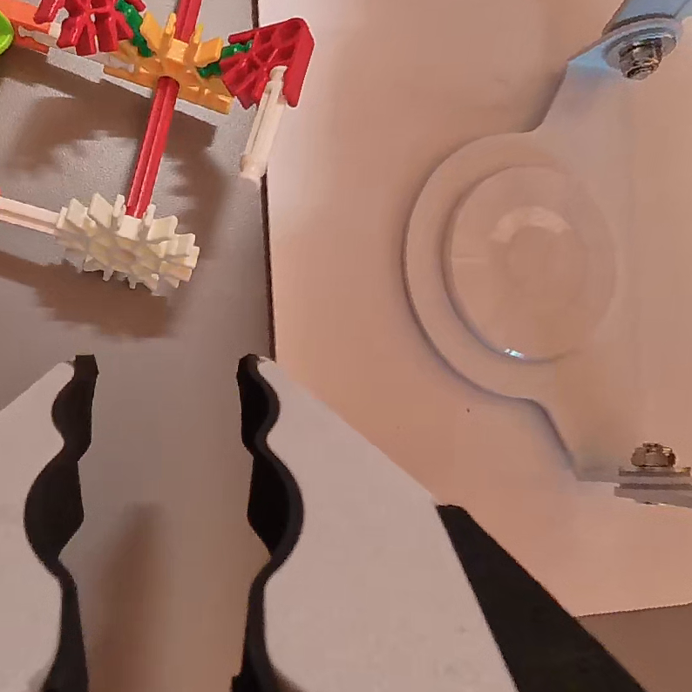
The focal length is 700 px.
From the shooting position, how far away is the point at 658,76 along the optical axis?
290mm

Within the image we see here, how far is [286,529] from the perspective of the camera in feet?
0.32

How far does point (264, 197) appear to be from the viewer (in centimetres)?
22.4

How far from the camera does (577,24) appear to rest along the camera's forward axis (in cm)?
28.0

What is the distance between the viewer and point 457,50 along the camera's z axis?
0.845 feet
